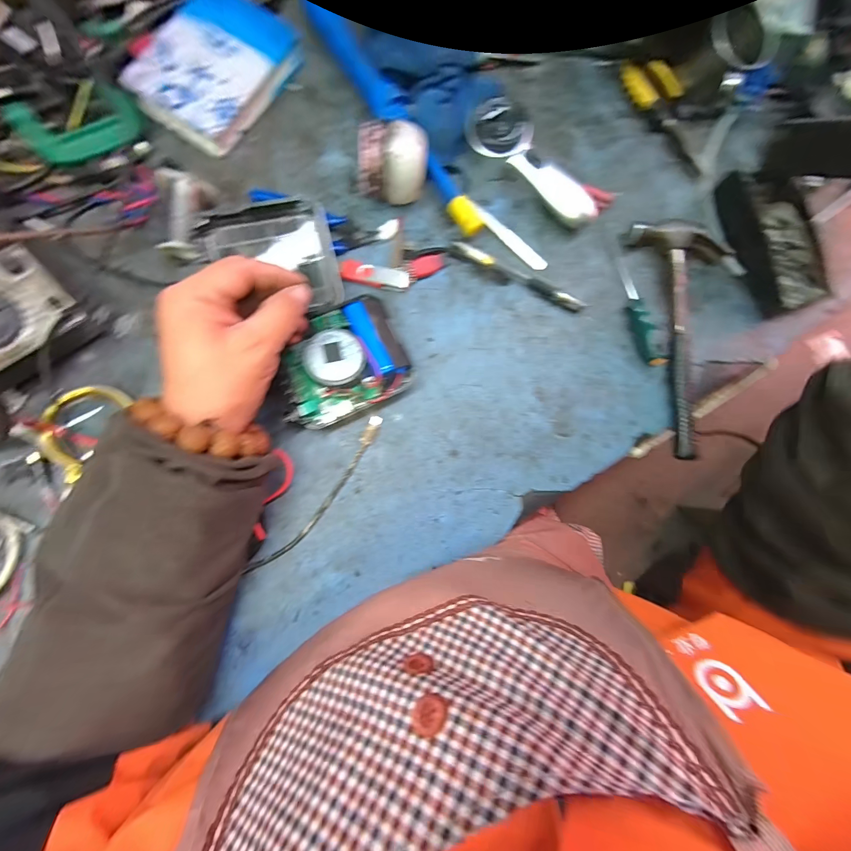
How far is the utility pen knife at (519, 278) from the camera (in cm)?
36.3
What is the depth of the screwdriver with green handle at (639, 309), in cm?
36.9
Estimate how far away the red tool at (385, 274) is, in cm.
34.9
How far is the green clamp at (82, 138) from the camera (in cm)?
32.6
